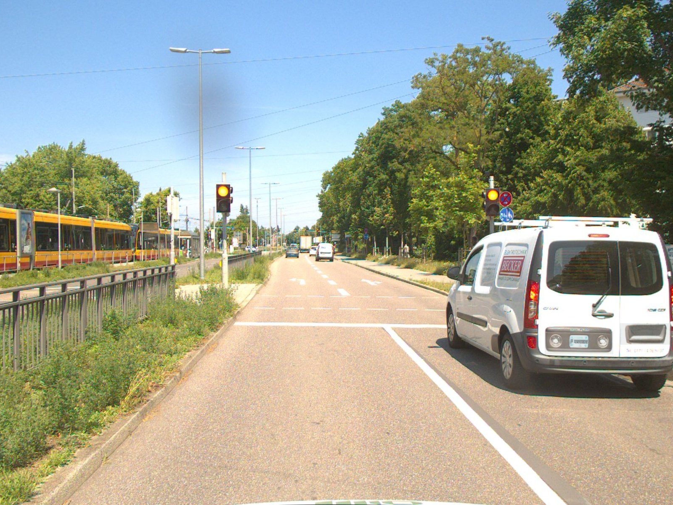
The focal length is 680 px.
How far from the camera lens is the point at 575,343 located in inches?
283

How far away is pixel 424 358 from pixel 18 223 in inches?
971

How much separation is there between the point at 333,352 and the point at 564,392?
3.58m

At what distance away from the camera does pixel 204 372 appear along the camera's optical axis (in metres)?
8.21

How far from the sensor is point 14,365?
6234 mm

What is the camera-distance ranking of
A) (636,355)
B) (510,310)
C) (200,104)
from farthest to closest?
1. (200,104)
2. (510,310)
3. (636,355)

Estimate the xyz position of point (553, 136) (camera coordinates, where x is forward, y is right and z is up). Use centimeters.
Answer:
(4254, 1357, 691)

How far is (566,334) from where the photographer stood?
23.2 feet

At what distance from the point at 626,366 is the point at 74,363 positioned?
5.51 m

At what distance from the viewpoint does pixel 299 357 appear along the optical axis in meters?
9.38

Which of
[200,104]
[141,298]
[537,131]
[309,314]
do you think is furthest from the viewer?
[537,131]

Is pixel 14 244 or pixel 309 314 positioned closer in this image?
pixel 309 314

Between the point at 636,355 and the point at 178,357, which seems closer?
the point at 636,355

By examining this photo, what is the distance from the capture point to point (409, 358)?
9.40 m

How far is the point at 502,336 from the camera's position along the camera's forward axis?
789 cm

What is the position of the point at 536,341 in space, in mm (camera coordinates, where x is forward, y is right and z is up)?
(7074, 2082, -883)

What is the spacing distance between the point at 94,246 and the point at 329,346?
41.4 m

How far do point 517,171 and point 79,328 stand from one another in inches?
1690

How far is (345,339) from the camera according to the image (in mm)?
11324

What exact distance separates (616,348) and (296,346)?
4966 millimetres

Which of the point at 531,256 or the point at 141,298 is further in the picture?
the point at 141,298

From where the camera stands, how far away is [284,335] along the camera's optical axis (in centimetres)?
1157

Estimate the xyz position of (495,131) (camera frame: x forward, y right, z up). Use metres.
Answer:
(52.08, 12.19, 8.87)
